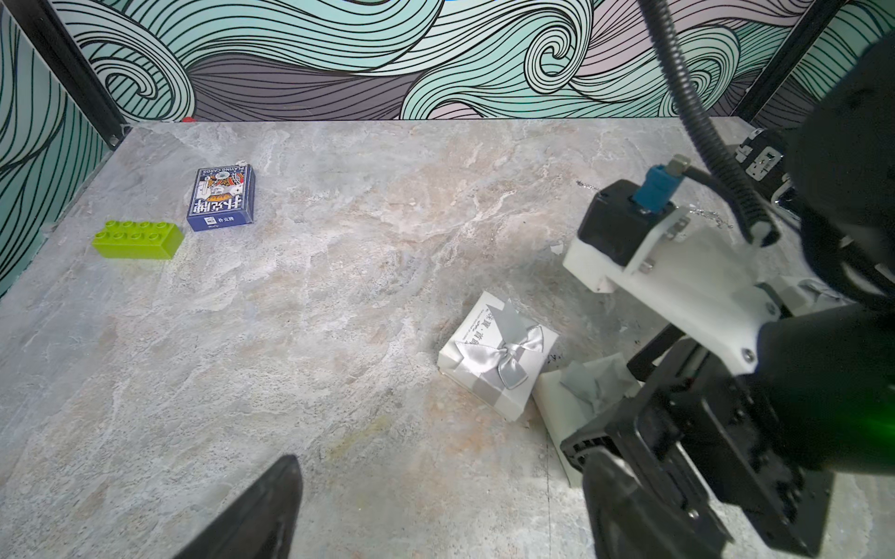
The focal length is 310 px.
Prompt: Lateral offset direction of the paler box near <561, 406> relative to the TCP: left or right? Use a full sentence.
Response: Relative to the gripper, the paler box near <561, 406> is on the right.

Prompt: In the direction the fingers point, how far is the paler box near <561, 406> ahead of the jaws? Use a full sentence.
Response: For the fingertips to be even with the paler box near <561, 406>, the arm must advance 11.0 cm.

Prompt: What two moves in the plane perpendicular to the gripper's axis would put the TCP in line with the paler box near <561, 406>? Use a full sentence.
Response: The alignment correction needed for the paler box near <561, 406> in the gripper's own frame is 9.0 cm to the right and 9.5 cm down.

